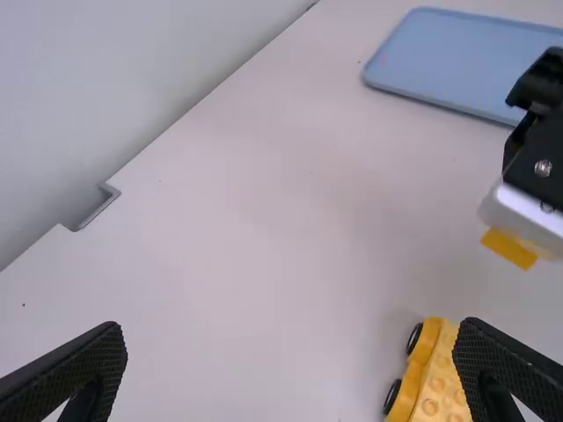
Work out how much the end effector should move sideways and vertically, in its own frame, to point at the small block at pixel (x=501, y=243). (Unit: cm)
13.4 cm right, then 3.9 cm down.

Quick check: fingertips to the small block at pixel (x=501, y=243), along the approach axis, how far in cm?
Around 11.5 cm.

